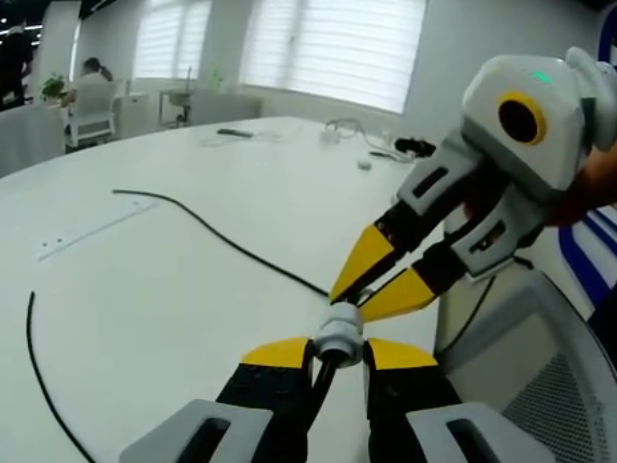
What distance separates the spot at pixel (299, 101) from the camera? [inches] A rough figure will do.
~97 inches

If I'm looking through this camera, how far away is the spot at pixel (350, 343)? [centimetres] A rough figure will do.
~11 centimetres

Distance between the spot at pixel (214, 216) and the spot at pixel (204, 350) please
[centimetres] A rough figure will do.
~32 centimetres

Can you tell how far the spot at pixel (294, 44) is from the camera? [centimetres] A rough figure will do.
~230 centimetres

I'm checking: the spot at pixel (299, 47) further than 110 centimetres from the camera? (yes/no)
yes

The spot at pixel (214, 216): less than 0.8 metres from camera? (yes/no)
yes

